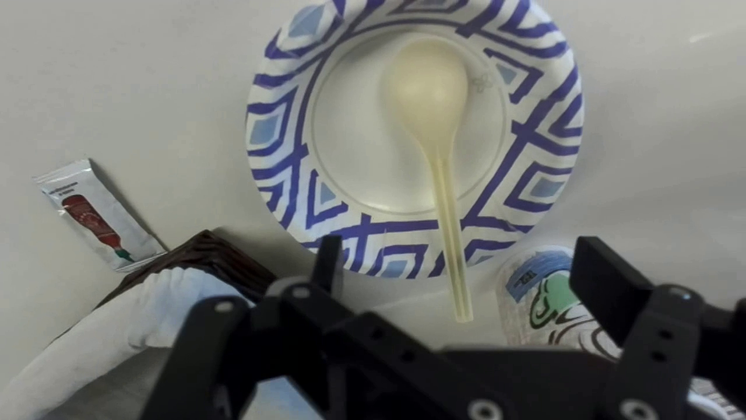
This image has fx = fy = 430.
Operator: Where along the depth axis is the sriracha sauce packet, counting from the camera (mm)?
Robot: 240
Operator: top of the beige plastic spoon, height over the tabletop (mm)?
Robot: 45
